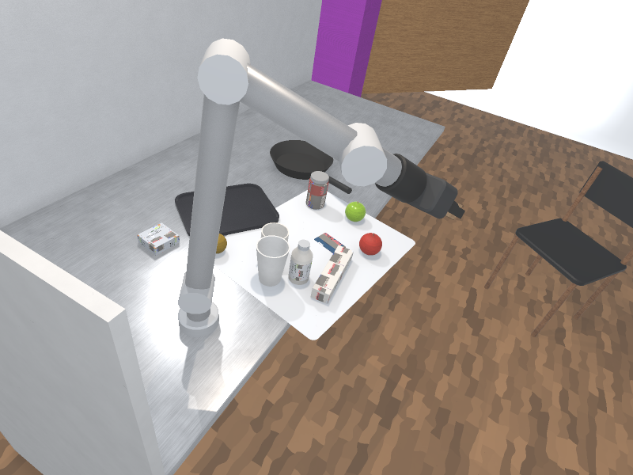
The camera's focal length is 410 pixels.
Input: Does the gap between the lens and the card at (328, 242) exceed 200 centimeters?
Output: No.
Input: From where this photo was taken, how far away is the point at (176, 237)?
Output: 111.3 centimeters.
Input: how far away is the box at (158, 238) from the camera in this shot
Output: 109.7 centimeters.
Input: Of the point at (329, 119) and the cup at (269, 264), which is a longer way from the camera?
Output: The cup at (269, 264).
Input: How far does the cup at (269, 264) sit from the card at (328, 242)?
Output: 28.2 centimeters.
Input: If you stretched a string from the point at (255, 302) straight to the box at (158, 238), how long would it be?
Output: 32.6 centimeters.
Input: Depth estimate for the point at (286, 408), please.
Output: 176.2 centimeters.
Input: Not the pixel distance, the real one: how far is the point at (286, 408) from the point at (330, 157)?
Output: 108.0 centimeters.
